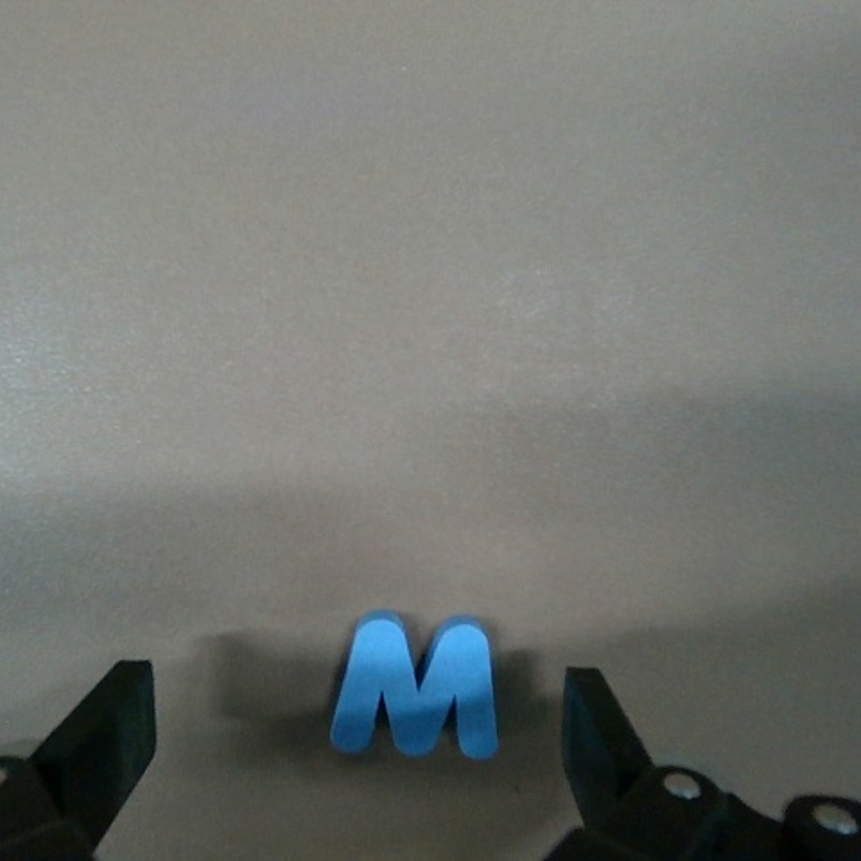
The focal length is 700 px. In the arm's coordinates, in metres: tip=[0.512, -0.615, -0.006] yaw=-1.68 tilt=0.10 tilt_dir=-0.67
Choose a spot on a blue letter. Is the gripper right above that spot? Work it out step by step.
Blue letter: at (456, 680)
Spot straight below the gripper: (360, 701)
Offset right in the image ≈ 0.023 m
Offset up in the image ≈ 0.005 m
Image right, in the arm's axes = (cos(yaw), sin(yaw)) = (cos(-1.68), sin(-1.68)) = (-0.109, -0.994)
Image up, in the arm's axes = (-sin(yaw), cos(yaw)) = (0.994, -0.109)
Move = offset right × image right + offset up × image up = 0.023 × (-0.109, -0.994) + 0.005 × (0.994, -0.109) = (0.002, -0.023) m
Goal = tip + move = (0.512, -0.615) + (0.002, -0.023) = (0.514, -0.638) m
Length of the move = √(0.002² + (-0.023)²) = 0.023 m
Lined up (within 0.02 m)? 0.023 ≥ 0.02, so no
